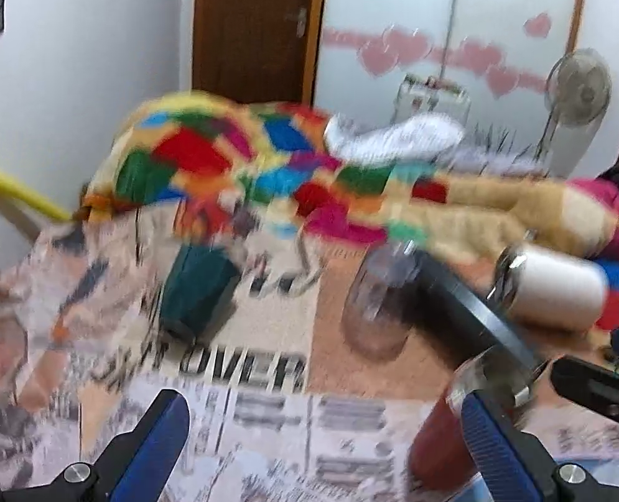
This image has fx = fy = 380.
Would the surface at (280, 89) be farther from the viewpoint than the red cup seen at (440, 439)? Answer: yes
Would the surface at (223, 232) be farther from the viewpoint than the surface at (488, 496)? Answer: yes
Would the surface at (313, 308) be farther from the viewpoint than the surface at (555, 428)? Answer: yes
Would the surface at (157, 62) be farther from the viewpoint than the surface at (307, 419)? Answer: yes
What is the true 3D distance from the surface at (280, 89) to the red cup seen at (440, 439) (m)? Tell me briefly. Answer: Best guess: 2.796m.
